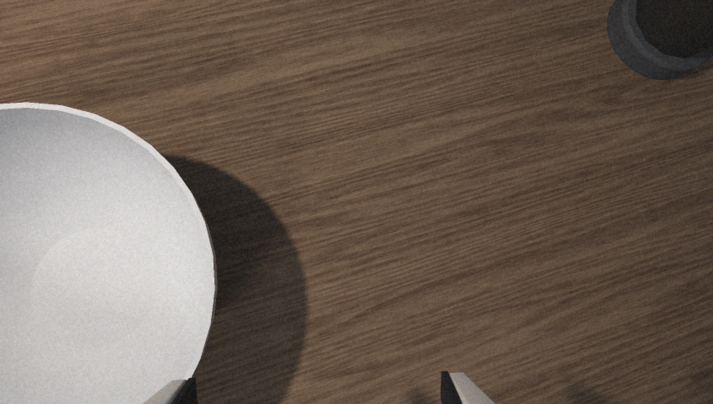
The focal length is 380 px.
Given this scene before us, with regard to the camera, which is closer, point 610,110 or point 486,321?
point 486,321

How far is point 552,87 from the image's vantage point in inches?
12.72

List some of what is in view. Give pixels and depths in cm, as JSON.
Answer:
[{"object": "bowl", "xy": [96, 263], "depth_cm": 26.4}]

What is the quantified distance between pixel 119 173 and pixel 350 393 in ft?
0.705

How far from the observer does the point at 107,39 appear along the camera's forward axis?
0.294m

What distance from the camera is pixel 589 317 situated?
294 millimetres

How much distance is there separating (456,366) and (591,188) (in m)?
0.179

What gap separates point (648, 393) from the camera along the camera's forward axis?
0.289 m

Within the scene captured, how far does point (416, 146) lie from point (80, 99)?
25.5 cm

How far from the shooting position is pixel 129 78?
0.291 metres

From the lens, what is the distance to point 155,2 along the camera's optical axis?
30.3 centimetres

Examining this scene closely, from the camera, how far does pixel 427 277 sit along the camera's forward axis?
28.7 cm

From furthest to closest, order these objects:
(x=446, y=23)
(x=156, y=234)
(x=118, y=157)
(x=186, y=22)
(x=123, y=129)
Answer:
(x=446, y=23), (x=186, y=22), (x=156, y=234), (x=118, y=157), (x=123, y=129)

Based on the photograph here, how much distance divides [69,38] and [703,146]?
1.711 feet

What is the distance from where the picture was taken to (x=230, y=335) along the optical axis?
0.268 meters

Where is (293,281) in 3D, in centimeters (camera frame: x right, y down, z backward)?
(-4.5, 5.8, -27.8)

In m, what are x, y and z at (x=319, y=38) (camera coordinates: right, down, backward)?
(-0.030, -0.132, -0.311)

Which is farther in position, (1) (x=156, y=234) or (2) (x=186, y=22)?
(2) (x=186, y=22)
